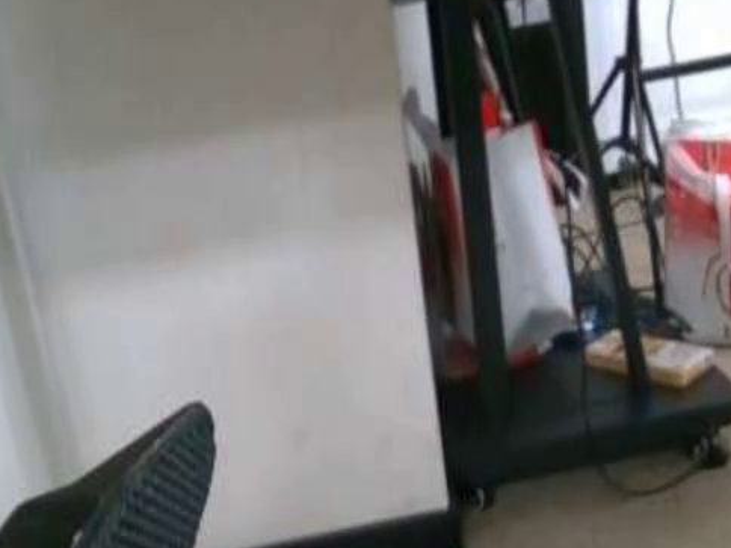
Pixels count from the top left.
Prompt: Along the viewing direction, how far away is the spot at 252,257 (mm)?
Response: Around 886 millimeters.

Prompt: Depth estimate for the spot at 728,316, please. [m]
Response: 1.294 meters or so.

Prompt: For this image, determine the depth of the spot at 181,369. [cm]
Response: 91.2 centimeters.

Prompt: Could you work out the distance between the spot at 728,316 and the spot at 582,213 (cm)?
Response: Just about 32.7 centimeters.

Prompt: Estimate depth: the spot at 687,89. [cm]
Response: 286.5 centimeters, roughly.

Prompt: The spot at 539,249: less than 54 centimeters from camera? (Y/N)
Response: N.

